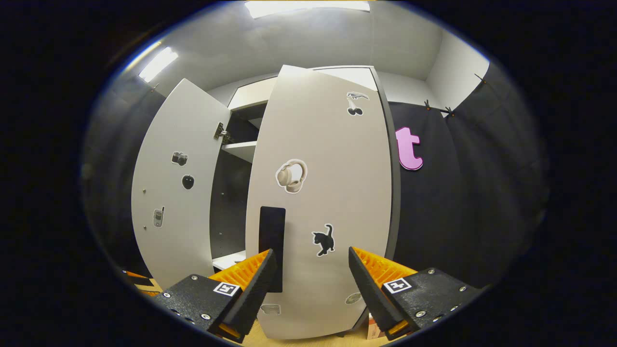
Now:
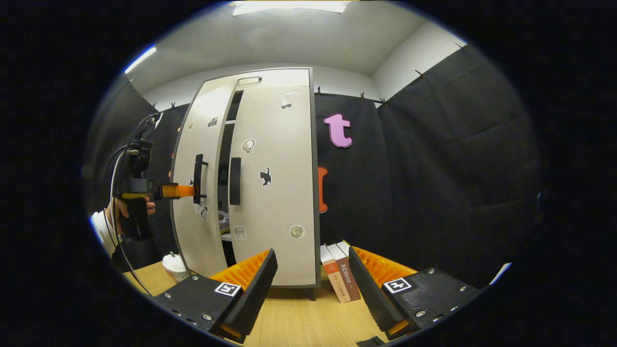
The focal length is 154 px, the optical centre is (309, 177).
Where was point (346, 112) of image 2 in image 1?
[412, 124]
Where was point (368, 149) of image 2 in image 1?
[440, 171]
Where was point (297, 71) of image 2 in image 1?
[357, 70]
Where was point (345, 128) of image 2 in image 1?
[414, 145]
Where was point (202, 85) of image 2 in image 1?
[236, 91]
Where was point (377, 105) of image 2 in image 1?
[444, 115]
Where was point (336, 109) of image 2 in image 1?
[401, 121]
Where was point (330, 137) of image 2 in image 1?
[399, 157]
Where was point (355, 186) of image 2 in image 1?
[425, 218]
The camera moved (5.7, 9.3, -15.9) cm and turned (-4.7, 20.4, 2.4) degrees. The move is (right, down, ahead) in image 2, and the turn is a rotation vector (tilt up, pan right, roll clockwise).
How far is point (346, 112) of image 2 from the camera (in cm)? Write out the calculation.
Same point in image 1: (412, 124)
Lens distortion: too large to triangulate
Depth ≈ 101.9 cm
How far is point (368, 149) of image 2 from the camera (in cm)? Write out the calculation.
Same point in image 1: (440, 171)
Lens distortion: too large to triangulate
Depth ≈ 97.1 cm
